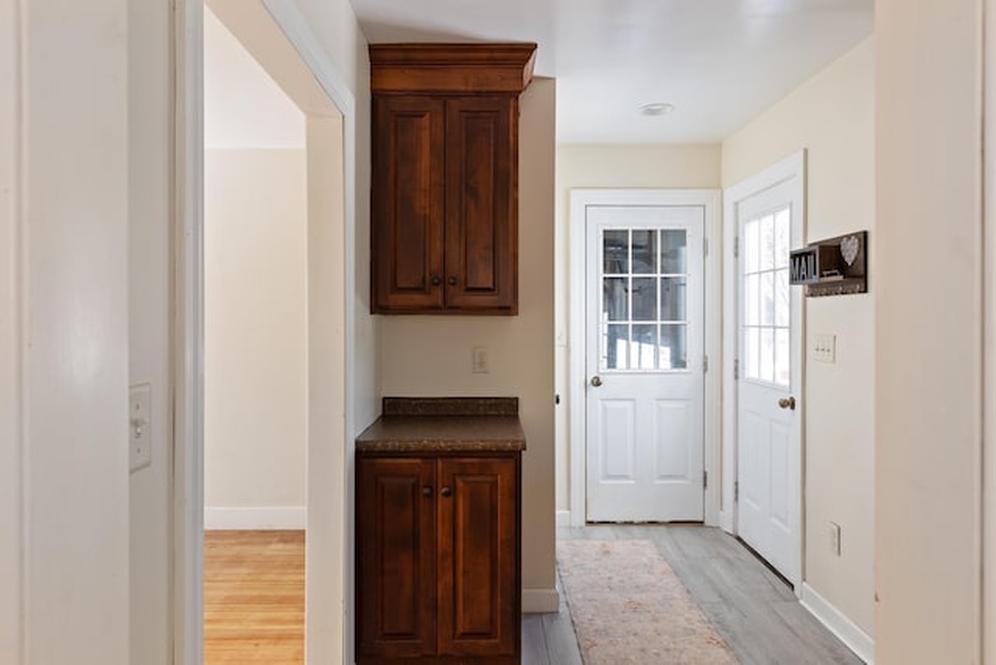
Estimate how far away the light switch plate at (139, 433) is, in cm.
97.6
